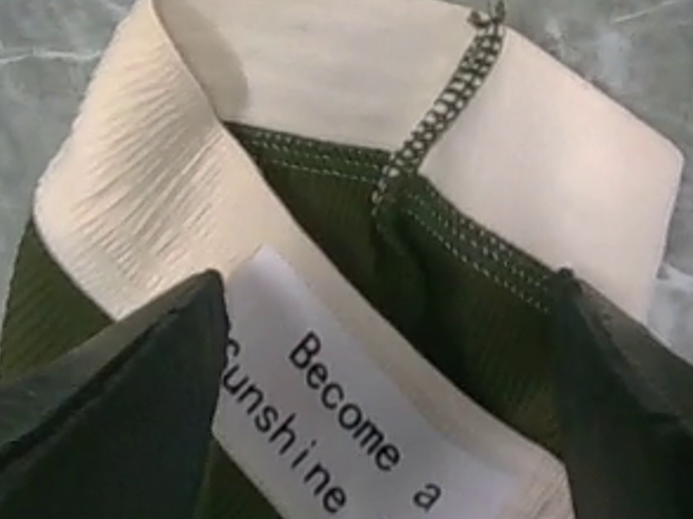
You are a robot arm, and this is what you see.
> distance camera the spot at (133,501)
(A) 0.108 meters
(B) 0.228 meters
A
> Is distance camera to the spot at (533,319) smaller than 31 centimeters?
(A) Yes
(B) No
A
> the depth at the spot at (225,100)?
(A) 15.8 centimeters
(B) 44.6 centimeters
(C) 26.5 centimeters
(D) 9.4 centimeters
A
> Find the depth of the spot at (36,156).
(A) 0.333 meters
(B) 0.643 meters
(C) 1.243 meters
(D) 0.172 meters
D
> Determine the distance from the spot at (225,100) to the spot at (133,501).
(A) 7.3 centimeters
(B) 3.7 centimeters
A
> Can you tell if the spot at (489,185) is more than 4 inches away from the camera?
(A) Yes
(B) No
A
